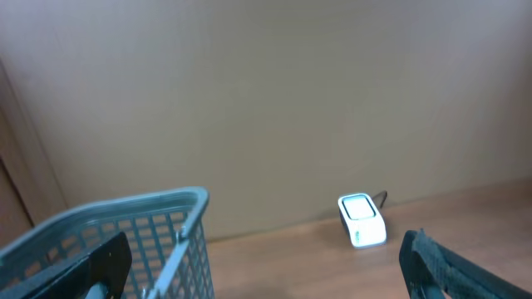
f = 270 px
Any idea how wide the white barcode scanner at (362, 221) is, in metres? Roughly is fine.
0.09 metres
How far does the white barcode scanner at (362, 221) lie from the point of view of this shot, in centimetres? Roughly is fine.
67 centimetres
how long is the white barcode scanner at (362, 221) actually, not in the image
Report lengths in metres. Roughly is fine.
0.14 metres
